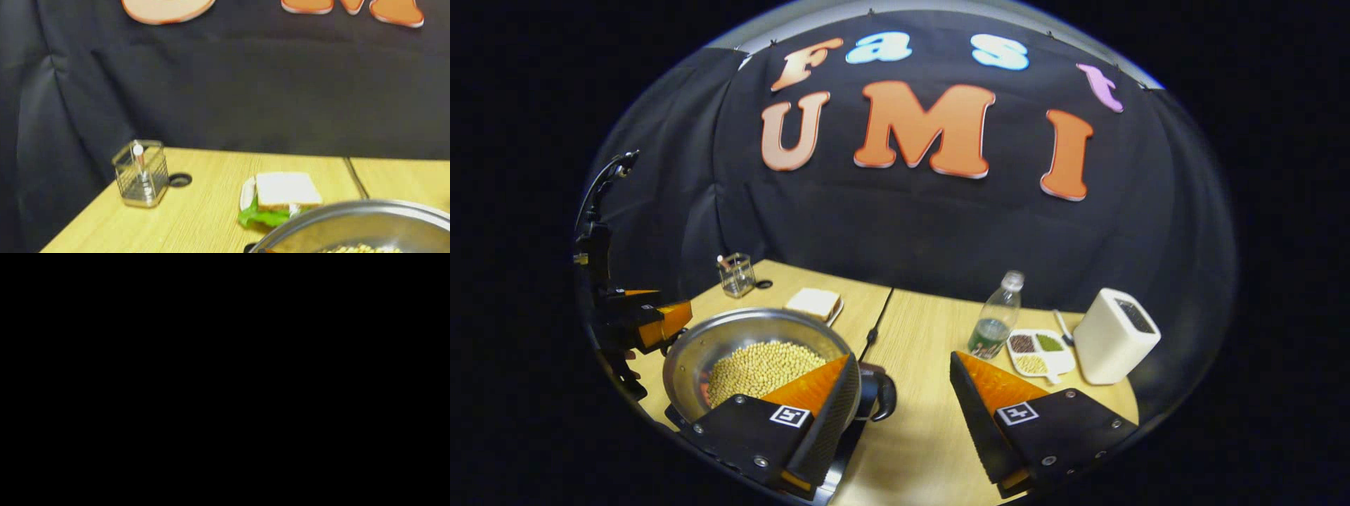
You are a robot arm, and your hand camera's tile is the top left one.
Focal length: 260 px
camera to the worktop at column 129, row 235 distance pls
0.331 metres
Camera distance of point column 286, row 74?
0.562 metres
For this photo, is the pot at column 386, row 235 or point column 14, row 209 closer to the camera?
the pot at column 386, row 235
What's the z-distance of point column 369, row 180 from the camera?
0.479 metres
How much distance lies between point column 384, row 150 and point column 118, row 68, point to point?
0.766 metres
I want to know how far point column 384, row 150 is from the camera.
0.574 metres
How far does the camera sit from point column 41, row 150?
0.541 metres
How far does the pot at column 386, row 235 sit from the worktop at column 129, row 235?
0.351 metres
